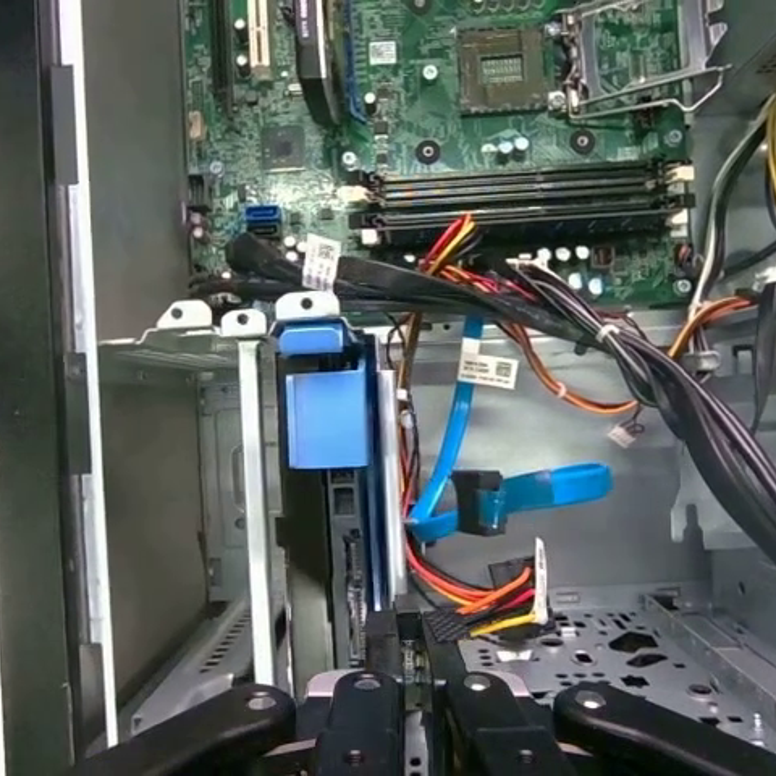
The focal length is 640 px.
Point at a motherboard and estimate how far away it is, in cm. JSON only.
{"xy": [353, 122], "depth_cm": 31.2}
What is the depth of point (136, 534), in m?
0.23
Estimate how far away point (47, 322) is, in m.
0.16
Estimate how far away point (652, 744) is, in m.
0.10
